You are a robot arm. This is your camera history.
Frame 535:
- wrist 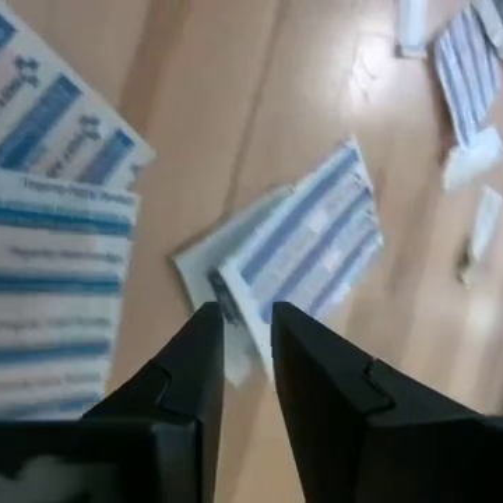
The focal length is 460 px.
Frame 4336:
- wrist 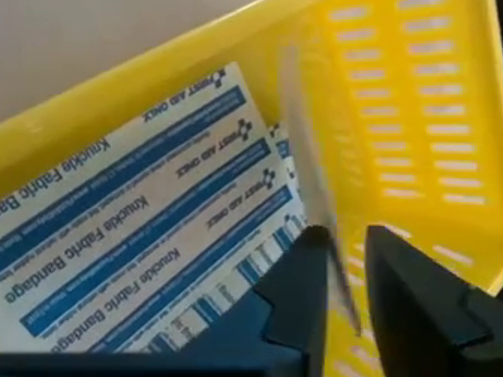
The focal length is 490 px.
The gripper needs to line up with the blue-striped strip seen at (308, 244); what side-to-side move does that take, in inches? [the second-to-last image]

right 1.0

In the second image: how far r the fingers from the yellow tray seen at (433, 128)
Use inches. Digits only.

2.7

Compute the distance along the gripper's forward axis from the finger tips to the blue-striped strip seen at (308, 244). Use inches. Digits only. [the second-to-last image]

2.6

